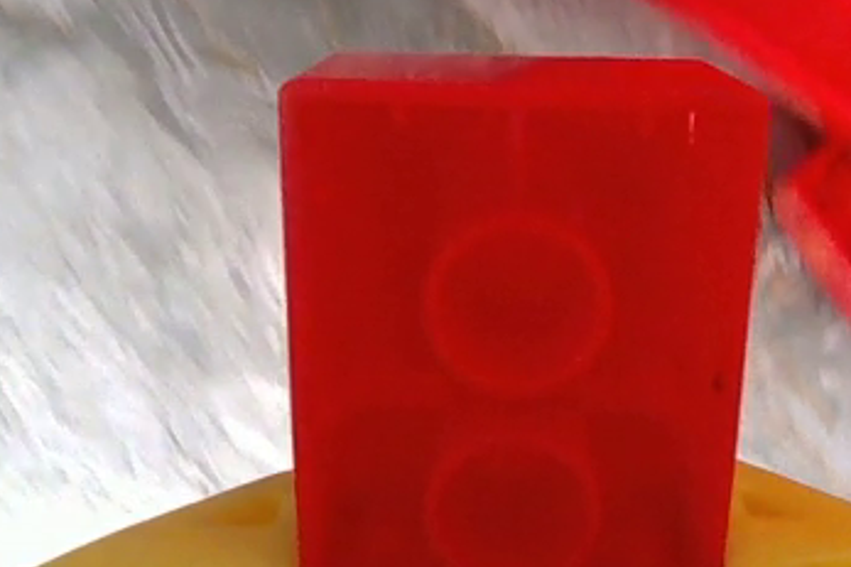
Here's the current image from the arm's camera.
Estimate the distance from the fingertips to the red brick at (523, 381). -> approximately 38 millimeters
